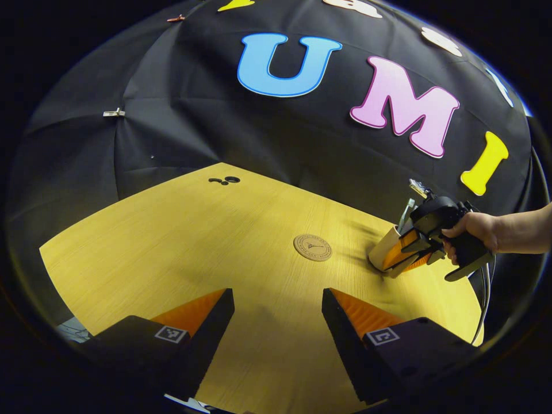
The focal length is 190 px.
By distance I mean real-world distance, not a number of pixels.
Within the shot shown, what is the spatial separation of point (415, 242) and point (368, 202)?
408 mm

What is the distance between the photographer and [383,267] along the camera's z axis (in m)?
0.320

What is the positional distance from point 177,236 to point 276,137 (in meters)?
0.460

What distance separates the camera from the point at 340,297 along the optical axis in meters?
0.123

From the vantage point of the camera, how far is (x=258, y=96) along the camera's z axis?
49.0cm

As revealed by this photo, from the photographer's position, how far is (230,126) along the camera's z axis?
579 millimetres

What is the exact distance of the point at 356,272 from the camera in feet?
1.069

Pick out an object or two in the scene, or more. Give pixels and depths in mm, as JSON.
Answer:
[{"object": "round coaster", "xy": [312, 248], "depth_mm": 370}, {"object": "pale wooden tabletop", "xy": [189, 241], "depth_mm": 296}]

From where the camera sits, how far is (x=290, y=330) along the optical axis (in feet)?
0.624

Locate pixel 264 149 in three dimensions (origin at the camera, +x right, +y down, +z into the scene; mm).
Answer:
(-42, -230, 616)

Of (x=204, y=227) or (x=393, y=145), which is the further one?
(x=393, y=145)

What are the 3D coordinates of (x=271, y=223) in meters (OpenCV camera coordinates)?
(-0.011, 0.043, 0.420)

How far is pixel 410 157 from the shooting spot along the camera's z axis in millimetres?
464

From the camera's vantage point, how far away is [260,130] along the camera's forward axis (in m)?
0.572

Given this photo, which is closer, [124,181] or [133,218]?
[133,218]

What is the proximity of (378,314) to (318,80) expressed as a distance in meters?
0.605

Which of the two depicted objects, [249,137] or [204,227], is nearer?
[204,227]

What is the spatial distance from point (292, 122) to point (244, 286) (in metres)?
0.527
